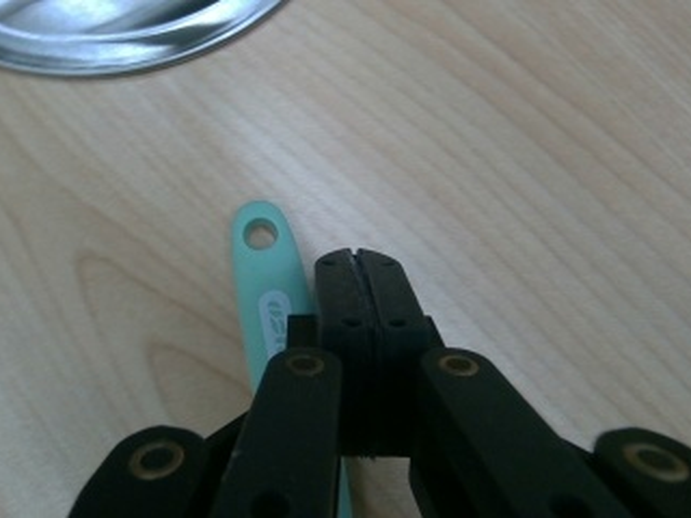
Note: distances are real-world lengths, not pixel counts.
dist point (568, 195) to point (391, 266): 6 cm
line length point (467, 167) to point (614, 385): 6 cm
point (182, 115) z-depth: 12 cm
